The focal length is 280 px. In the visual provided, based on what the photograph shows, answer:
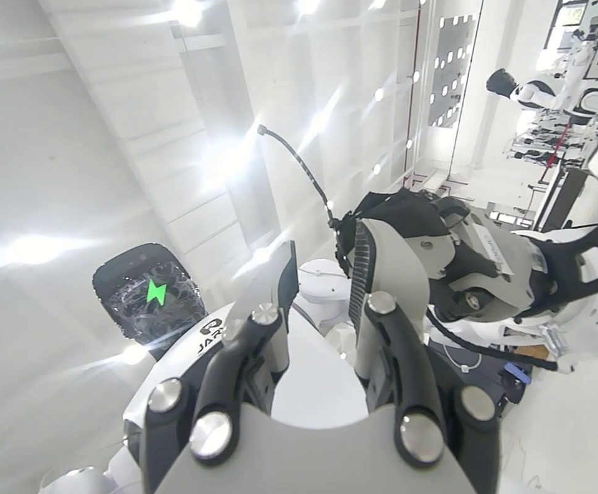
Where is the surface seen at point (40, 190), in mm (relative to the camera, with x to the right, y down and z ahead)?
(-3447, -767, 4013)

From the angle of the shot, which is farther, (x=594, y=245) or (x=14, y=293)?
(x=14, y=293)

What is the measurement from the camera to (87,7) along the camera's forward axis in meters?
3.488

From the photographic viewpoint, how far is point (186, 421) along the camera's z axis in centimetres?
6.8

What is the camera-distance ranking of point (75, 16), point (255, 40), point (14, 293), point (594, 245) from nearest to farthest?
point (594, 245) < point (75, 16) < point (14, 293) < point (255, 40)

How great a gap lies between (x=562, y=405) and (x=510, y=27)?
7.029m

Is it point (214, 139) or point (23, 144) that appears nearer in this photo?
point (23, 144)

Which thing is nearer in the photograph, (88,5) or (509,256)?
(509,256)

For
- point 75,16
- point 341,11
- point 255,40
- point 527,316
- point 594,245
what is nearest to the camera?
point 594,245

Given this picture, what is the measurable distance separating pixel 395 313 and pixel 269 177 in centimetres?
553.0

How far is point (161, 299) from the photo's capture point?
0.570 meters

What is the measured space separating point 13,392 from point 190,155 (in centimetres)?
417.2

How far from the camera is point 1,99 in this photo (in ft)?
11.595

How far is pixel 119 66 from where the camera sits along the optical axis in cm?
385.0

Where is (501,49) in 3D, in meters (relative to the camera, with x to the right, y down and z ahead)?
(4.431, -4.307, 5.568)

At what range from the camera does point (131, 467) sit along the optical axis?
373 mm

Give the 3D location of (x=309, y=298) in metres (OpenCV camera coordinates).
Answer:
(0.024, 0.103, 0.566)

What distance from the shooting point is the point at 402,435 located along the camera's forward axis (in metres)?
0.055

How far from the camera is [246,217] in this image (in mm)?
5833

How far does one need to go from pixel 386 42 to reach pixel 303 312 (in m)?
7.494

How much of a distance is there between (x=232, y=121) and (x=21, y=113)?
8.689 feet

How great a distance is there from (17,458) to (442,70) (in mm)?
11097

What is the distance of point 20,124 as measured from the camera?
370.4 centimetres
